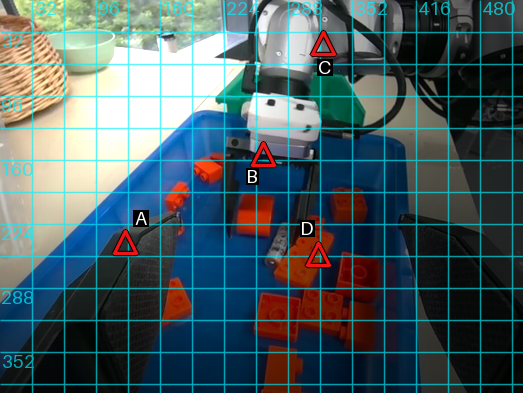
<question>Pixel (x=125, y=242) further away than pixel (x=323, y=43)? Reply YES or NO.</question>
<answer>NO</answer>
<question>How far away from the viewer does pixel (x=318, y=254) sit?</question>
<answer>Close to 26.6 centimeters.</answer>
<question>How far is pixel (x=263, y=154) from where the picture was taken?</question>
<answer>26.0 centimeters or so.</answer>
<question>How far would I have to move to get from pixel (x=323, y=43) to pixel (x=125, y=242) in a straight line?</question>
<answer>Somewhere around 23.8 centimeters.</answer>
